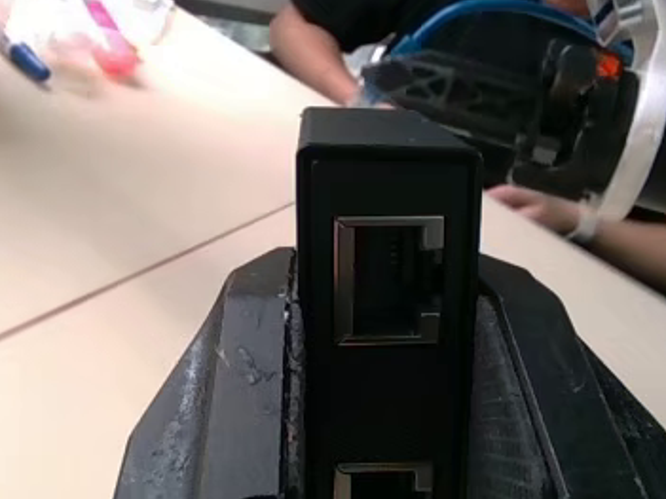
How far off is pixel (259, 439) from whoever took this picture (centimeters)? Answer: 6.3 cm
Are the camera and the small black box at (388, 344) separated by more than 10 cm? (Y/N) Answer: N
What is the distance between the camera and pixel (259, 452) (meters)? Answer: 0.063 m
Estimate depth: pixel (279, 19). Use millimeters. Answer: 953 mm
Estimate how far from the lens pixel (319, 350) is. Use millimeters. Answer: 80 mm
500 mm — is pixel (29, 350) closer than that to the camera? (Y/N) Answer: Y
